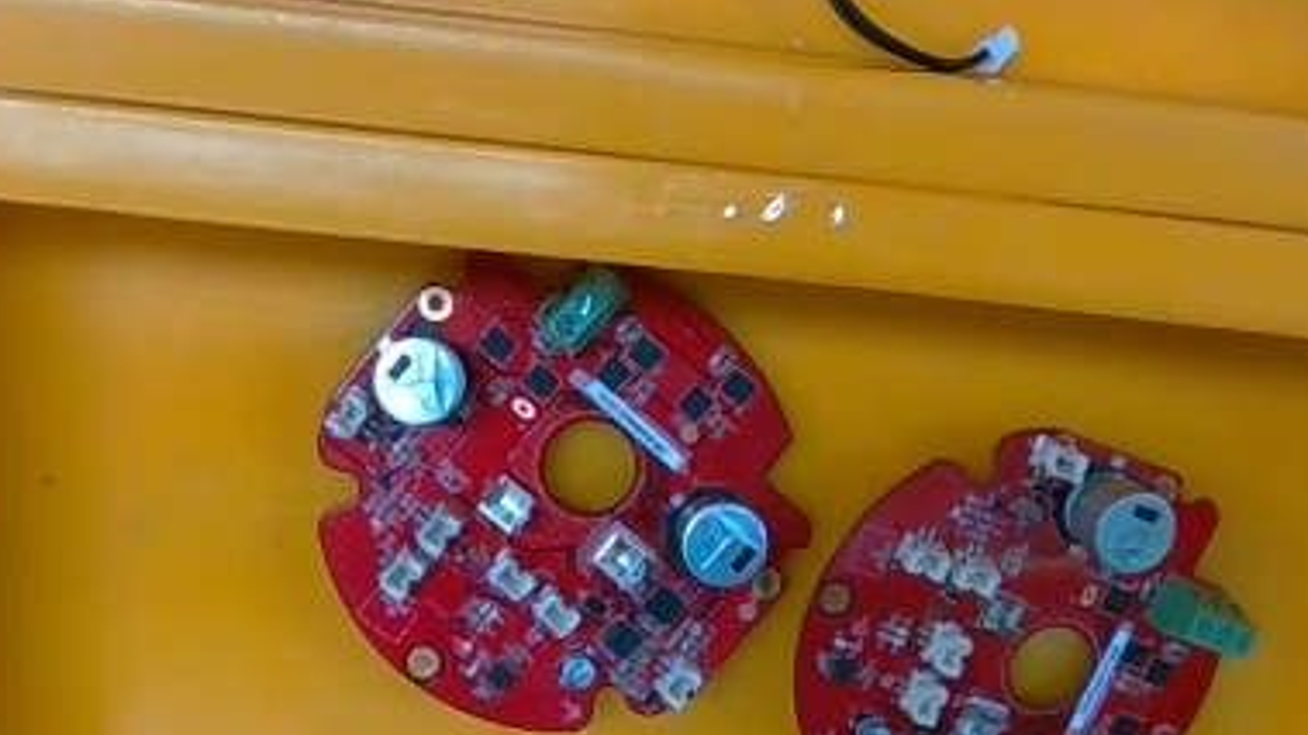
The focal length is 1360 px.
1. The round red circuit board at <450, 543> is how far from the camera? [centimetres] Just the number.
26.0
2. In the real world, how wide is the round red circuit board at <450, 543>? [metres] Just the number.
0.091
